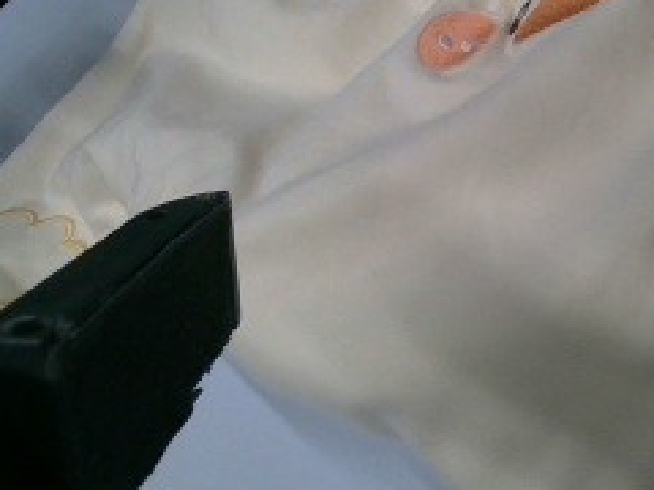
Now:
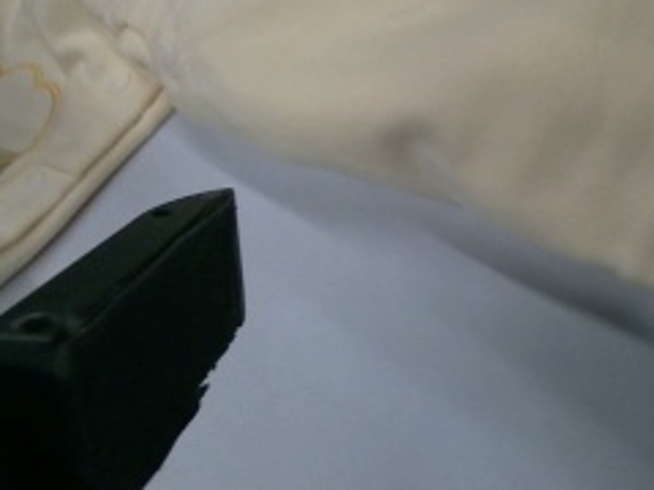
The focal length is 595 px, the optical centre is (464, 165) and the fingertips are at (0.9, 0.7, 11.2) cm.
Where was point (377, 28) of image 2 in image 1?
[358, 288]
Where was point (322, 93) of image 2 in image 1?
[304, 350]
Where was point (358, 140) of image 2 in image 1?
[334, 402]
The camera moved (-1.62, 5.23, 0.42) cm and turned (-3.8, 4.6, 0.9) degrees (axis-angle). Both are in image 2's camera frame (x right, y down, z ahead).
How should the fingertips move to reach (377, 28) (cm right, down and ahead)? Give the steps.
Match in image 1: (358, 288)
Lens distortion: small
Without the rotation = (358, 288) rotated by (3.8, -4.6, -0.9) degrees = (311, 251)
Disparity in y = 251 - 28 = 223 px
Pixels from centre = 251 - 165 = 86 px
Depth = (focal length × move down - pixels from centre × move ahead) / disparity = (595 × 5.23 - 86 × 0.42) / 223 = (3111.85 - 36.12) / 223 = 3075.73 / 223 = 13.8 cm
Right of the camera = (x - centre x) × depth / focal length = (377 - 464) × 13.8 / 595 = -2.0 cm
Down from the camera = (y - centre y) × depth / focal length = (28 - 165) × 13.8 / 595 = -3.2 cm
Offset = (right, down, depth) - fingertips = (-2.0, -3.2, 13.8) - (0.9, 0.7, 11.2) = (-2.9, -3.9, 2.6) cm
Between the fingers? no
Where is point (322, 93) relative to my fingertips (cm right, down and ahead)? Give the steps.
Match in image 1: (304, 350)
Lens distortion: small
Without the rotation = (304, 350) rotated by (3.8, -4.6, -0.9) degrees = (258, 314)
Disparity in y = 314 - 93 = 221 px
Pixels from centre = 314 - 165 = 149 px
Depth = (focal length × move down - pixels from centre × move ahead) / disparity = (595 × 5.23 - 149 × 0.42) / 221 = (3111.85 - 62.58) / 221 = 3049.27 / 221 = 13.8 cm
Right of the camera = (x - centre x) × depth / focal length = (322 - 464) × 13.8 / 595 = -3.3 cm
Down from the camera = (y - centre y) × depth / focal length = (93 - 165) × 13.8 / 595 = -1.7 cm
Offset = (right, down, depth) - fingertips = (-3.3, -1.7, 13.8) - (0.9, 0.7, 11.2) = (-4.2, -2.4, 2.6) cm
Between the fingers? no
